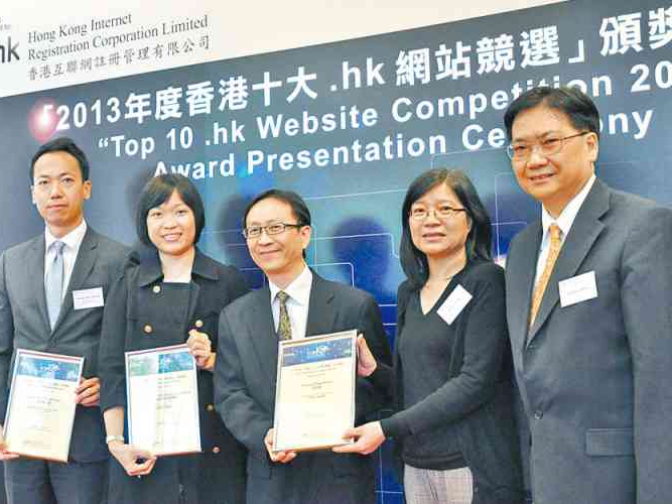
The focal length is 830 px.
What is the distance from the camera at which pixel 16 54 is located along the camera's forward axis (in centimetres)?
456

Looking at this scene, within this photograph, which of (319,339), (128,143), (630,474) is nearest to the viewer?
(630,474)

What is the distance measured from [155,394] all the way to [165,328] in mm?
268

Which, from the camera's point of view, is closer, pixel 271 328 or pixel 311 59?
pixel 271 328

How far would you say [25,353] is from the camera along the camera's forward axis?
138 inches

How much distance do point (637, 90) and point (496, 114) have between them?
0.56 m

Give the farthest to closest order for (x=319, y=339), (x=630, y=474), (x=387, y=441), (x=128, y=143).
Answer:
(x=128, y=143)
(x=387, y=441)
(x=319, y=339)
(x=630, y=474)

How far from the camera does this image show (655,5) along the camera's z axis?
314 cm

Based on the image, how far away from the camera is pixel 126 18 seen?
431 cm

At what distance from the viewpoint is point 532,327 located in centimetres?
245

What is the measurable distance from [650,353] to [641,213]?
392 mm

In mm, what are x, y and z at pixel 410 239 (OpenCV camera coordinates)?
(273, -46, 3025)

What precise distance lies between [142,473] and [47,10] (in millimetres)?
2627

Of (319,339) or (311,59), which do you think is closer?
(319,339)

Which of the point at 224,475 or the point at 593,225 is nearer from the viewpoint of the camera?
the point at 593,225

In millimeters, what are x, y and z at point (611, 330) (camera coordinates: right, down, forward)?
(760, 216, 2277)

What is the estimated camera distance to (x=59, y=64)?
4447 millimetres

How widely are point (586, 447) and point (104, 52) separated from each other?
3221mm

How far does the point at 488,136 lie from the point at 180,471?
1842mm

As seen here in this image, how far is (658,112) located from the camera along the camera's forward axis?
3.12 metres

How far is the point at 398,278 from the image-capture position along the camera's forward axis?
3.58 meters

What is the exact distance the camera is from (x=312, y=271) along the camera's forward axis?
10.7ft

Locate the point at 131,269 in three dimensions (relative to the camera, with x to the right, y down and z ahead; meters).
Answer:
(-0.86, 0.07, 3.52)
